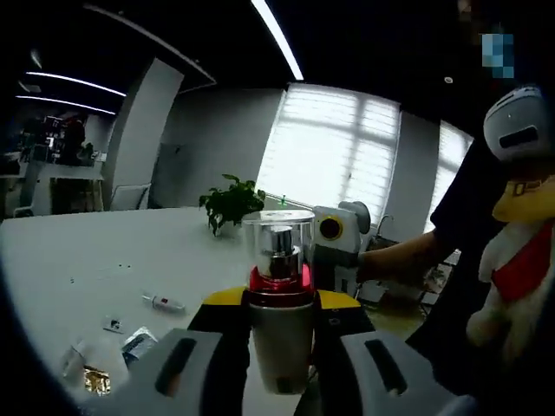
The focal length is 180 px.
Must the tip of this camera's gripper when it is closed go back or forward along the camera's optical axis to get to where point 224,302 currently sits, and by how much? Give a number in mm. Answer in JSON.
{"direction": "back", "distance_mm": 38}

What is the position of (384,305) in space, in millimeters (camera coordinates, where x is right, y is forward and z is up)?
(1340, 1850, -1277)

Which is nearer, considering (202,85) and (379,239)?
(379,239)

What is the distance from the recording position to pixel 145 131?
2015 mm

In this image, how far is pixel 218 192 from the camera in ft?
3.086

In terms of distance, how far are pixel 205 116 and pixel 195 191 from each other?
54.87 inches

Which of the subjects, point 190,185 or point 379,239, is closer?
point 379,239

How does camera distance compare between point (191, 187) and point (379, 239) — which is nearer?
point (379, 239)

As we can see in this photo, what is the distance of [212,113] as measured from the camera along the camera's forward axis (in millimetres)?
2796

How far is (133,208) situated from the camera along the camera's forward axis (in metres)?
1.088

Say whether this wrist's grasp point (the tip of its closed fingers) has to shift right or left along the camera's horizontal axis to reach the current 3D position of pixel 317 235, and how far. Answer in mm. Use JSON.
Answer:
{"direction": "right", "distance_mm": 45}

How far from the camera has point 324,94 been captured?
2.275 m

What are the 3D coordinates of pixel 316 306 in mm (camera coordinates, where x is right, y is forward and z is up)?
(19, 89, -54)

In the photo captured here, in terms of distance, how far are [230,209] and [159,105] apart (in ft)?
8.466

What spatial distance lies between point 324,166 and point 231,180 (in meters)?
1.381

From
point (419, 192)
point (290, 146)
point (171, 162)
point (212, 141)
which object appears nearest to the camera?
point (419, 192)

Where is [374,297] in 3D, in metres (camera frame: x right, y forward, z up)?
(1.160, 1.876, -1.132)

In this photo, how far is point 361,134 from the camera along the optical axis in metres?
2.158

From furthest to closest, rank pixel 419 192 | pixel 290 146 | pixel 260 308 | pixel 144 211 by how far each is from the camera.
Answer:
pixel 290 146, pixel 419 192, pixel 144 211, pixel 260 308

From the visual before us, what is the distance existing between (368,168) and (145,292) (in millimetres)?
2452

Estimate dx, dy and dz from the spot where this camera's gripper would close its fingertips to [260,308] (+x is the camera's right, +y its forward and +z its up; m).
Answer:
(-0.008, -0.039, -0.002)

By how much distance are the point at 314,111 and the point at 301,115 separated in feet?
0.658

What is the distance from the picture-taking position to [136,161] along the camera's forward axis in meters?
2.058

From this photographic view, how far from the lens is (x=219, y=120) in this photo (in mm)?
2742

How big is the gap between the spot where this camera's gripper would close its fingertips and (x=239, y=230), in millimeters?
914

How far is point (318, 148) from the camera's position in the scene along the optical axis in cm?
234.2

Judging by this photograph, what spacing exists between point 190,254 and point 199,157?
2.604 meters
